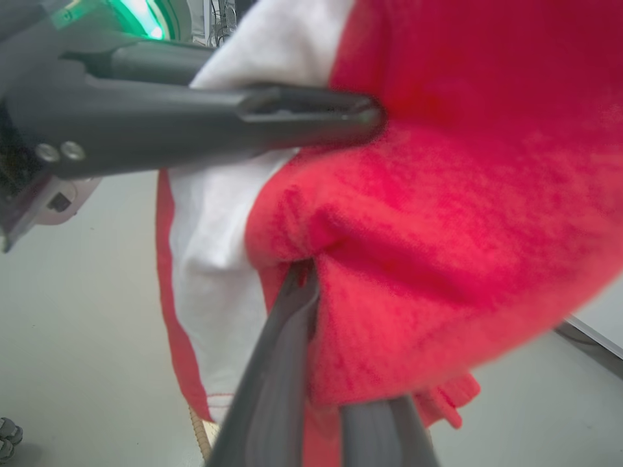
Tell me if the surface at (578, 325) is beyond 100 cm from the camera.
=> No.
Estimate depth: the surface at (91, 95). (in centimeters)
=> Maybe 7.6 cm.
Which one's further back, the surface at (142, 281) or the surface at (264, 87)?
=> The surface at (142, 281) sits farther back.
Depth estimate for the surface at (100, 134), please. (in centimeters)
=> The surface at (100, 134) sits about 7.9 cm away.
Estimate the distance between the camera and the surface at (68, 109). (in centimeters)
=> 7.5 cm.
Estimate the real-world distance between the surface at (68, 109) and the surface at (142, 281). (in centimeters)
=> Somewhere around 69.5 cm.
